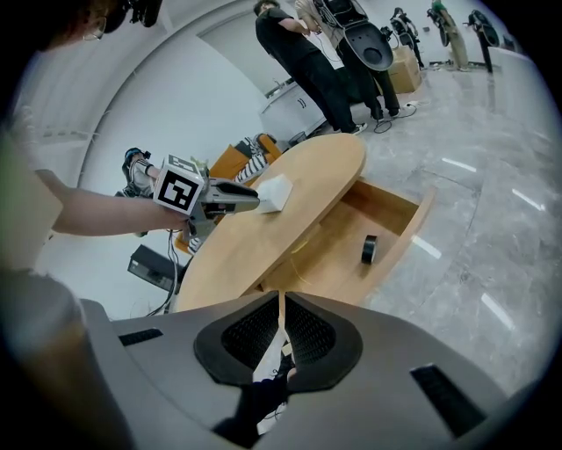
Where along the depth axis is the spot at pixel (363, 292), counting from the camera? 159mm
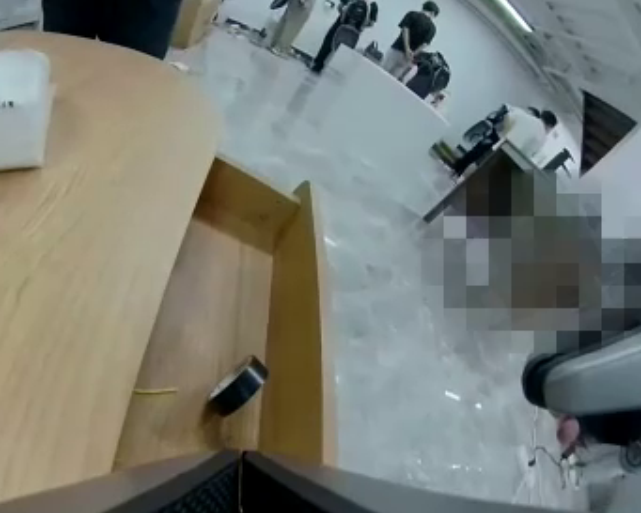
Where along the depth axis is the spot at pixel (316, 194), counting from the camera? 384mm
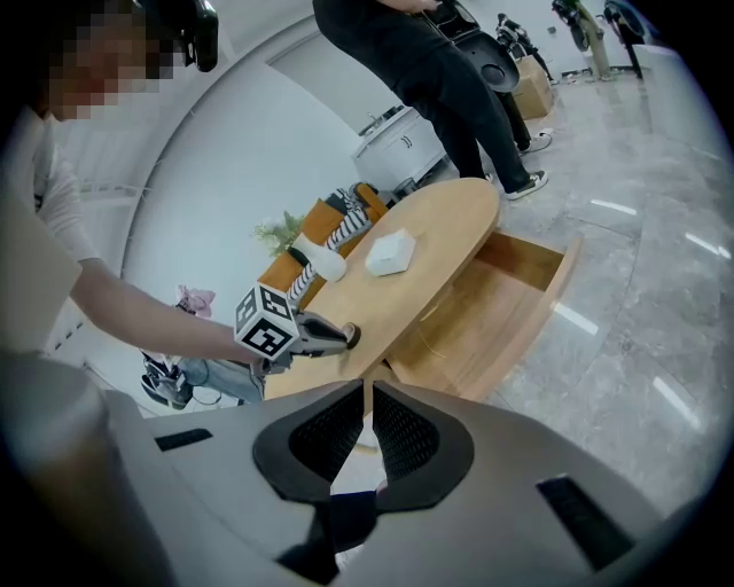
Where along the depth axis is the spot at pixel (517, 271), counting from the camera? 282mm
